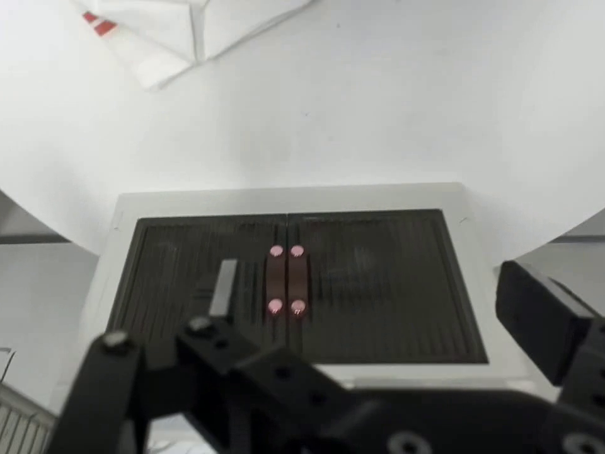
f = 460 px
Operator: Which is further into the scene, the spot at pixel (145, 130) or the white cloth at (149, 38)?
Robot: the spot at pixel (145, 130)
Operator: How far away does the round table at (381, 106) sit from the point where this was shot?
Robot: 571 millimeters
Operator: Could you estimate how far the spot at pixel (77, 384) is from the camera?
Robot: 93 millimeters
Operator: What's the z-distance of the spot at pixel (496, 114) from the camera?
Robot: 578 millimeters
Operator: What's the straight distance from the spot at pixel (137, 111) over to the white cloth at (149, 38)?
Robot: 108 millimeters
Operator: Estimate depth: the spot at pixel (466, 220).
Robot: 603 millimeters
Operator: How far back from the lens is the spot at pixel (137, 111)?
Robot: 577 millimeters
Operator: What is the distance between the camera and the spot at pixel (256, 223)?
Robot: 611 millimeters
